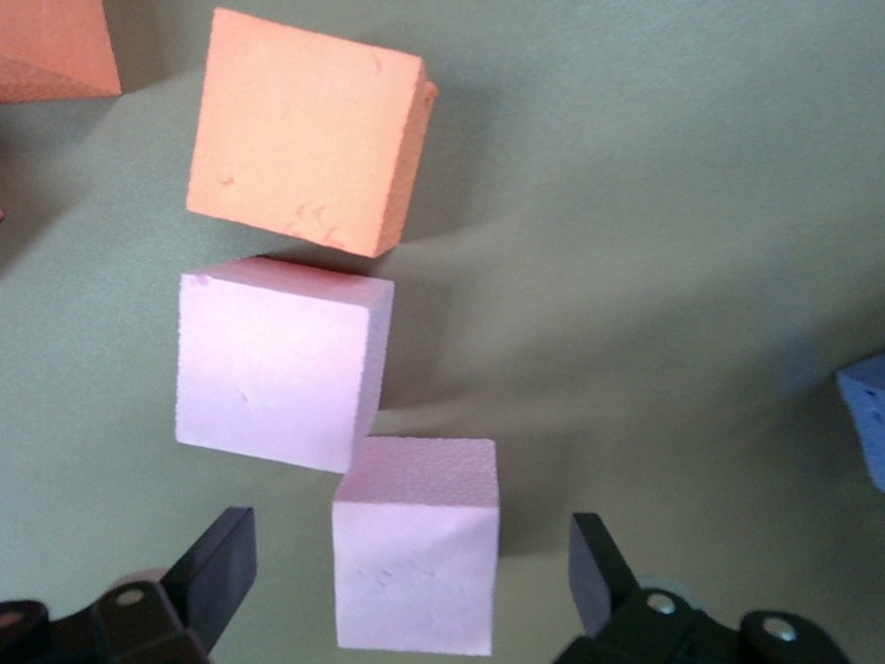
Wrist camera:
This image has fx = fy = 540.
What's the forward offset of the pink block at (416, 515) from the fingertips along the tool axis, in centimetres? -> Along where the gripper points, the separation between its tips and the pink block at (416, 515) is 2.3cm.
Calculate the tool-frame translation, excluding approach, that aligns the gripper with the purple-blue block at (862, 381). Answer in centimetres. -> The alignment correction needed for the purple-blue block at (862, 381) in the gripper's frame is 17.8cm to the right and 4.0cm up.
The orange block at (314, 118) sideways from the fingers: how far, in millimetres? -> The lateral shift required before the jaws line up with the orange block at (314, 118) is 29mm to the left.
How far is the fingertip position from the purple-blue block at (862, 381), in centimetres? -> The distance from the fingertips to the purple-blue block at (862, 381) is 19.0cm.
